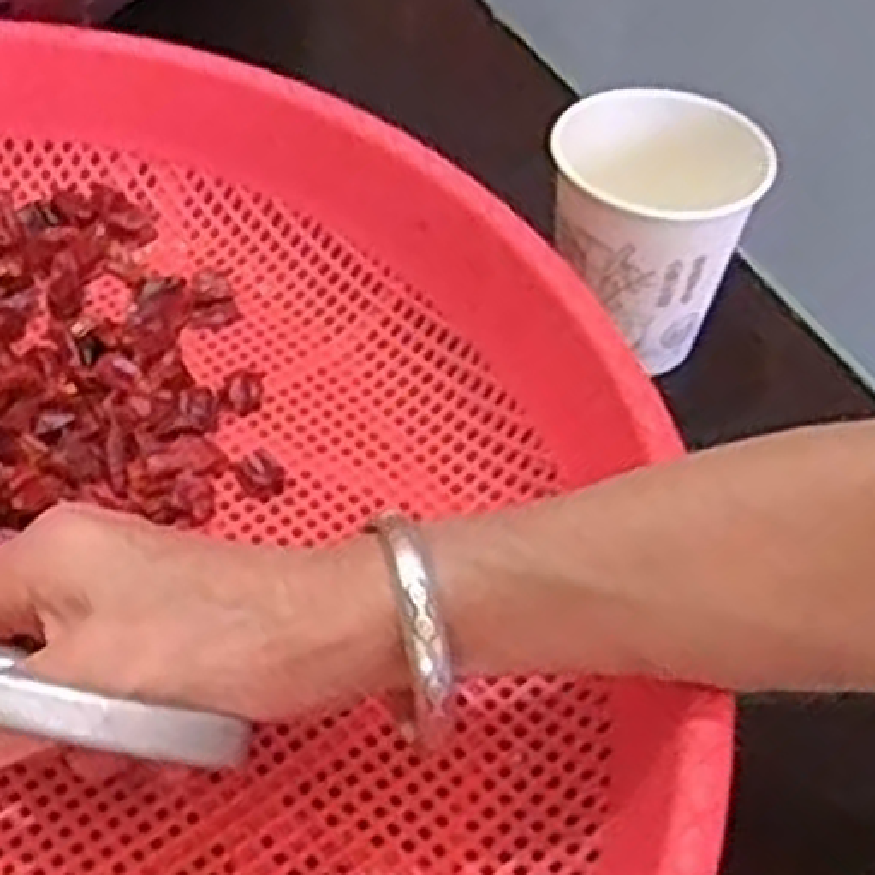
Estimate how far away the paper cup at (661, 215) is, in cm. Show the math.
Edges: (658, 88), (658, 378)
True size ≈ 10.5 cm
Size in the image = 378 - 88 = 290 px
Focal length ≈ 1370 px
Distance = focal length × true size / size in the image = 1370 × 10.5 / 290 = 49.6 cm
